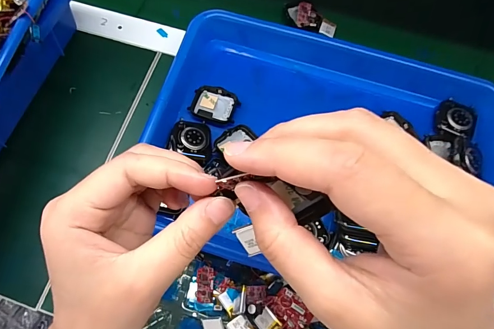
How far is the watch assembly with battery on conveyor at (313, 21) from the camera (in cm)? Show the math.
Edges: (284, 12), (336, 26)
Actual span: about 6.5 cm
Apparent span = sqrt((336 - 284)^2 + (26 - 12)^2) = 54 px
Focal length: about 330 px
Distance = focal length * actual span / apparent span = 330 * 6.5 / 54 = 39.7 cm
